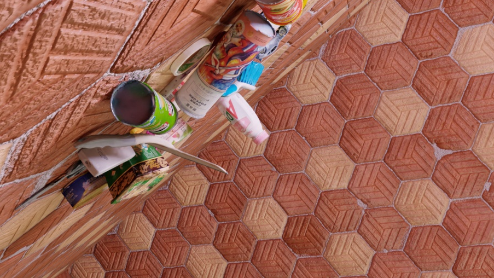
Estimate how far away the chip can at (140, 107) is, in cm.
84.1
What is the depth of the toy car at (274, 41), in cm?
127.5
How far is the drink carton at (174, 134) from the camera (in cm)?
137.8
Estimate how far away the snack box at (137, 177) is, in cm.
108.7
